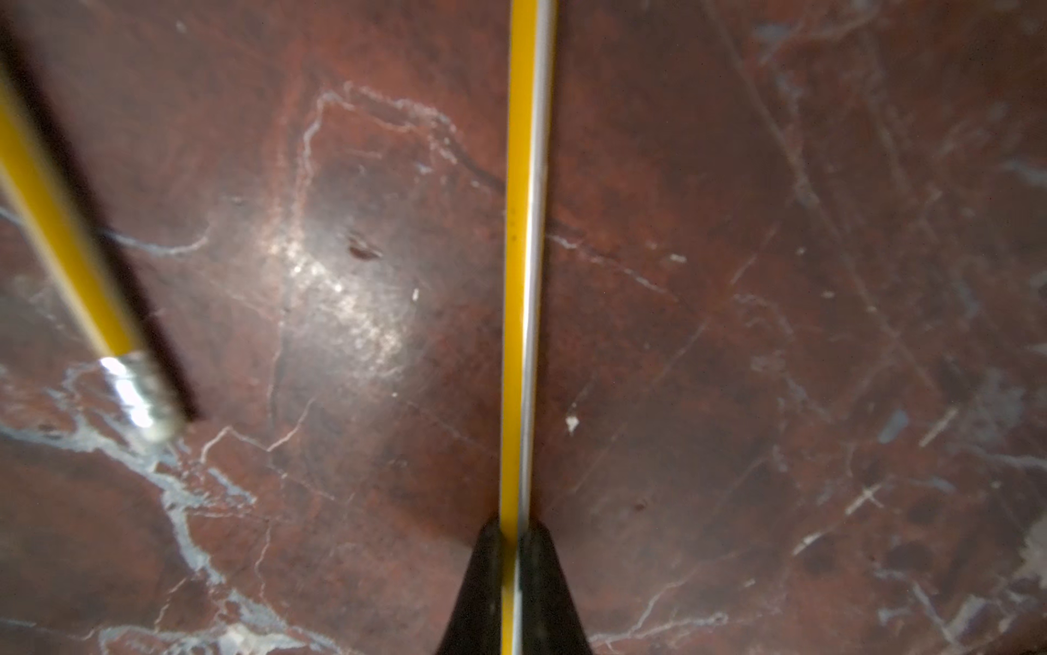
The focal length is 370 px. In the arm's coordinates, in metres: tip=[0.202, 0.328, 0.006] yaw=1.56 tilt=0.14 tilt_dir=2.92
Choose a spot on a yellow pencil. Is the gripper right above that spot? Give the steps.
Yellow pencil: at (78, 251)
Where the gripper would land: (513, 534)
Offset right in the image ≈ -0.083 m
Offset up in the image ≈ 0.069 m
Image right, in the arm's axes = (cos(yaw), sin(yaw)) = (cos(1.56), sin(1.56)) = (0.011, 1.000)
Image up, in the arm's axes = (-sin(yaw), cos(yaw)) = (-1.000, 0.011)
Move = offset right × image right + offset up × image up = -0.083 × (0.011, 1.000) + 0.069 × (-1.000, 0.011) = (-0.070, -0.082) m
Target = tip + move = (0.202, 0.328) + (-0.070, -0.082) = (0.132, 0.246) m
Length of the move = √((-0.070)² + (-0.082)²) = 0.108 m
Lined up (within 0.02 m)? 0.108 ≥ 0.02, so no
